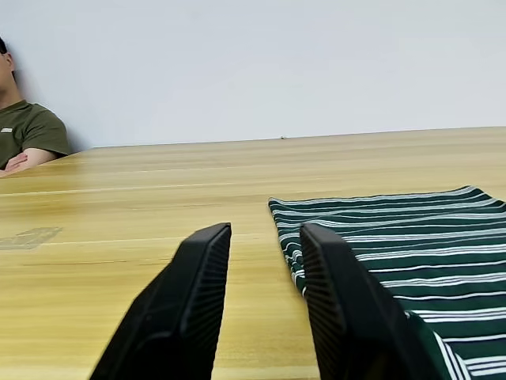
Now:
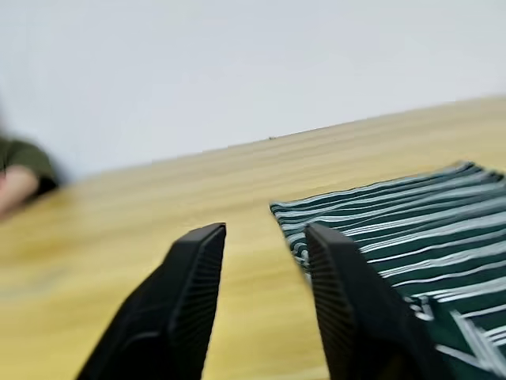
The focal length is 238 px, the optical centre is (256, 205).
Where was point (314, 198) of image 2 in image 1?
[314, 201]
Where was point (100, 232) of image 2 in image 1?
[95, 202]
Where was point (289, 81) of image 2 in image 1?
[309, 83]
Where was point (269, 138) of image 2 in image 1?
[281, 137]
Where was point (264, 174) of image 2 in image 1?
[268, 171]
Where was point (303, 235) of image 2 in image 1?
[297, 235]
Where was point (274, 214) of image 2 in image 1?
[272, 210]
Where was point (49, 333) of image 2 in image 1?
[26, 293]
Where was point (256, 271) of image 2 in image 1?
[244, 263]
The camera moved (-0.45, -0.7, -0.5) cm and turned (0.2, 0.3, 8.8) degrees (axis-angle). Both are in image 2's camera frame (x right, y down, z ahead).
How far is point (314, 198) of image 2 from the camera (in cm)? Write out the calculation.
Match in image 1: (314, 201)
Lens distortion: small
Without the rotation = (314, 201) rotated by (-0.2, -0.3, -8.8) degrees = (311, 193)
Disparity in y = 193 - 198 = -5 px, too small to triangulate
Depth by eye ≈ 35.0 cm
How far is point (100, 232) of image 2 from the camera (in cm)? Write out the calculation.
Match in image 1: (95, 202)
Lens distortion: small
Without the rotation = (95, 202) rotated by (-0.2, -0.3, -8.8) degrees = (95, 228)
Disparity in x = 95 - 100 = -5 px, too small to triangulate
Depth by eye ≈ 40.3 cm
